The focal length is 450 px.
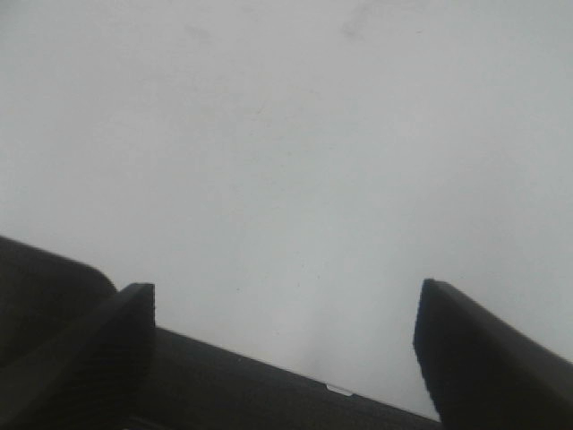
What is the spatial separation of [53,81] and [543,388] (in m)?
0.412

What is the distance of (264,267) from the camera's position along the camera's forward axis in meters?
0.336

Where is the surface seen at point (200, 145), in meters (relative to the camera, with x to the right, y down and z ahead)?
(-0.071, -0.042, 0.368)

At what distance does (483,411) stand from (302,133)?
1.004 ft

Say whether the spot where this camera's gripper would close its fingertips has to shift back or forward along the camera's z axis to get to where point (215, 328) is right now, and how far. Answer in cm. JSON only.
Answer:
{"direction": "forward", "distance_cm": 19.9}

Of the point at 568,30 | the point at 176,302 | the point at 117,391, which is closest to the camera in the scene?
the point at 117,391

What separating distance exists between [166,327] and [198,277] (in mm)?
41

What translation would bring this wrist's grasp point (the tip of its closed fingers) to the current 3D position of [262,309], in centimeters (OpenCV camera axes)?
(-1.8, 5.1, 20.4)

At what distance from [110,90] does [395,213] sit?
0.848 ft

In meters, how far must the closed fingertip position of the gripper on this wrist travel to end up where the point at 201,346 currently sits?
0.216

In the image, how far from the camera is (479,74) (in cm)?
41.2

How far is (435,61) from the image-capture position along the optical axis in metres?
0.414

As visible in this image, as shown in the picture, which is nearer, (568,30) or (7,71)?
(7,71)

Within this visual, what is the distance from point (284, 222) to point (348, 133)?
0.321 ft

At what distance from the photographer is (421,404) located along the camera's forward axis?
30.9cm

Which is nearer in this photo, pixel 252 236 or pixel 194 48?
pixel 252 236

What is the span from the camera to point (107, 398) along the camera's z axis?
9.0cm

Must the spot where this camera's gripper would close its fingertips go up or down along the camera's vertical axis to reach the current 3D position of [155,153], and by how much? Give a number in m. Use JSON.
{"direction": "up", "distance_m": 0.066}

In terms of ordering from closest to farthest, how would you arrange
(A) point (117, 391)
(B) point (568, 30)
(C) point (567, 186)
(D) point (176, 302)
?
1. (A) point (117, 391)
2. (D) point (176, 302)
3. (C) point (567, 186)
4. (B) point (568, 30)

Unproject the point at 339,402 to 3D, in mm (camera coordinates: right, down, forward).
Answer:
(35, 136, 296)

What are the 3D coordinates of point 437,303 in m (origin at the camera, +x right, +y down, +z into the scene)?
(0.036, 0.025, 0.107)

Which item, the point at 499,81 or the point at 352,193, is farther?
the point at 499,81

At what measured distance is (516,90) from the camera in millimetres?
409

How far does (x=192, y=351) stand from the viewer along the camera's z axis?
31.0cm

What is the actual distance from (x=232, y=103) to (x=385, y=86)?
13.7cm

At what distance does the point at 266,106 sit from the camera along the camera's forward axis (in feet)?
1.263

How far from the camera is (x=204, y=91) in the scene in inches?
15.19
